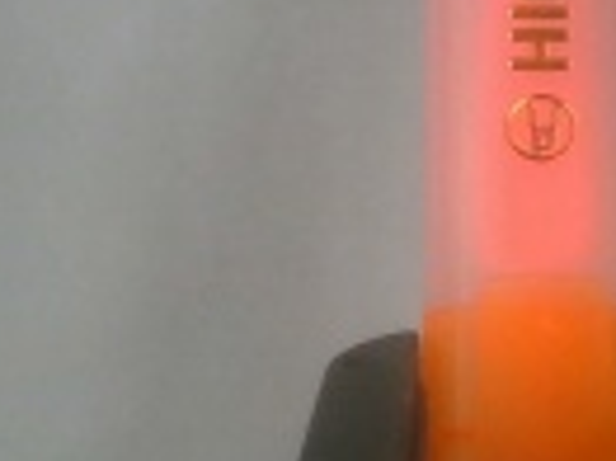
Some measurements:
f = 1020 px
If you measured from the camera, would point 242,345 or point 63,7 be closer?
point 242,345
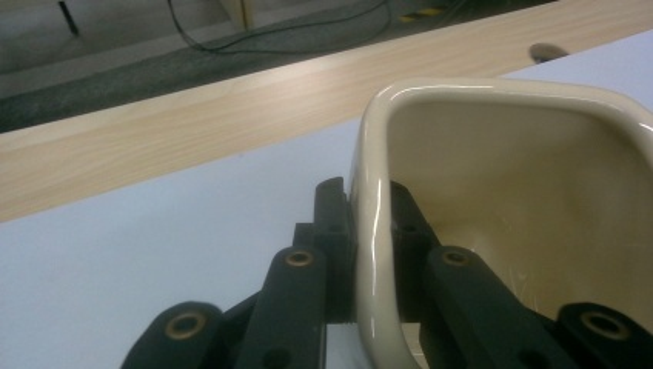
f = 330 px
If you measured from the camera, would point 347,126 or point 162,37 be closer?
point 347,126
